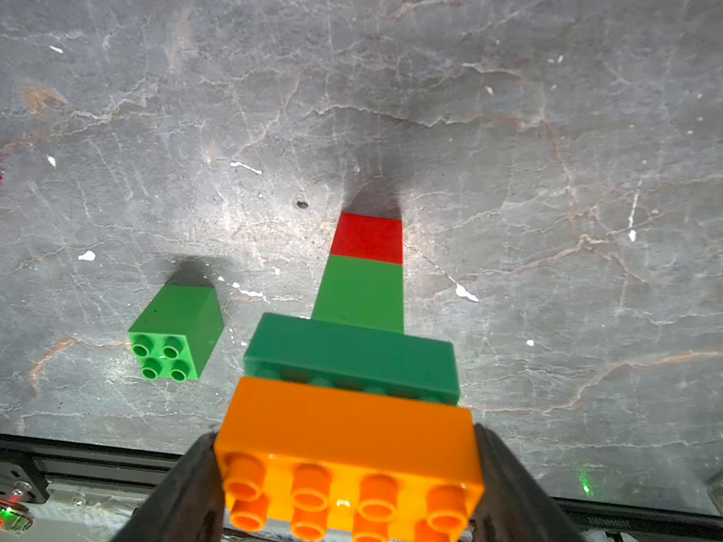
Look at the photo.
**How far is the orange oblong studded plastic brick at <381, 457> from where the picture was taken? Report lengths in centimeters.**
Approx. 8.4 cm

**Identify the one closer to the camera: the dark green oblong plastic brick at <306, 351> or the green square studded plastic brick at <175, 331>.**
The dark green oblong plastic brick

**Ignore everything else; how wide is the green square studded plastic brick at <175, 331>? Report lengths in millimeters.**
Approx. 48 mm

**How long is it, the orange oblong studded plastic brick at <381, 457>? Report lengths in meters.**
Approx. 0.062 m

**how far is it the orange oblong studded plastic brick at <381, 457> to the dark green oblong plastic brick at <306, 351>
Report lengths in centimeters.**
Approx. 3.5 cm

